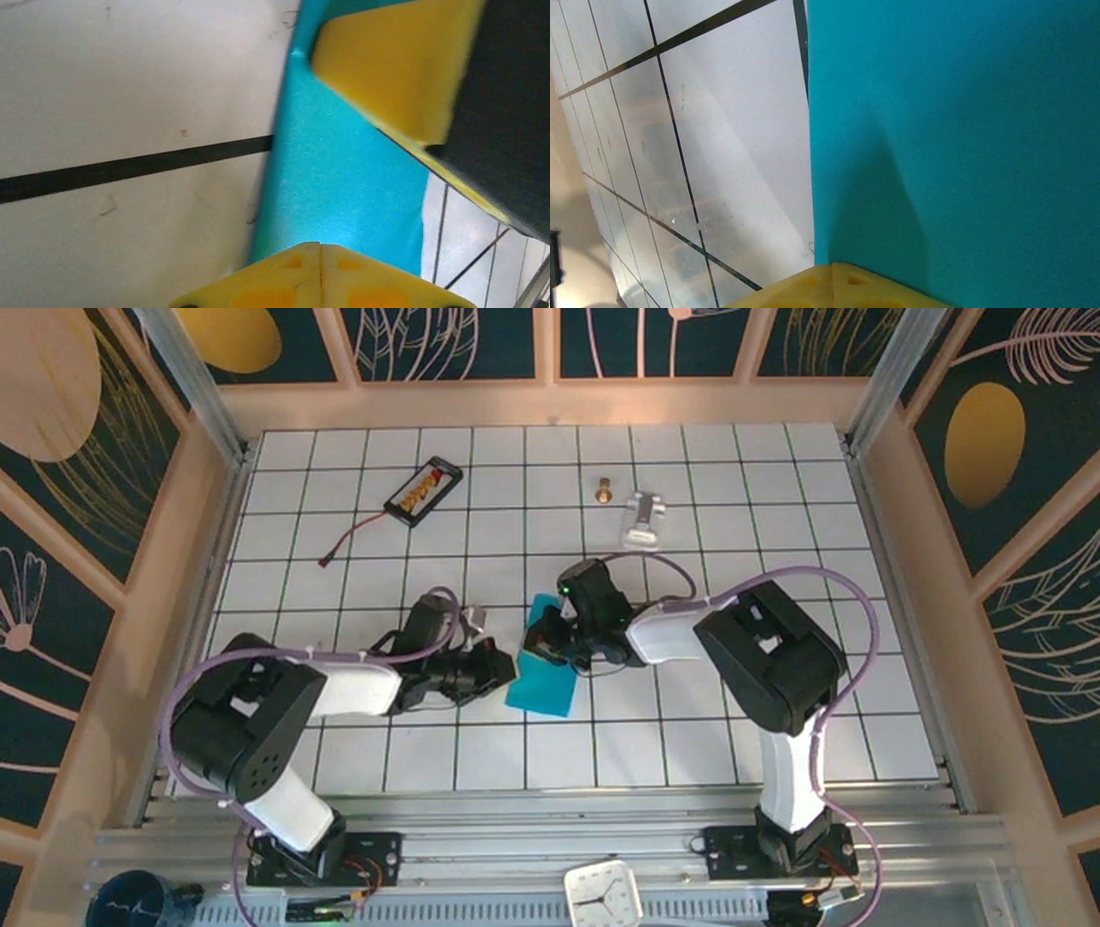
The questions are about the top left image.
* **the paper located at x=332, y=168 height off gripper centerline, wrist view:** 0.3 inches up
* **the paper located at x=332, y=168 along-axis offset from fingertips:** 1.2 inches
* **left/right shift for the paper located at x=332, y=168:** 0.2 inches to the right
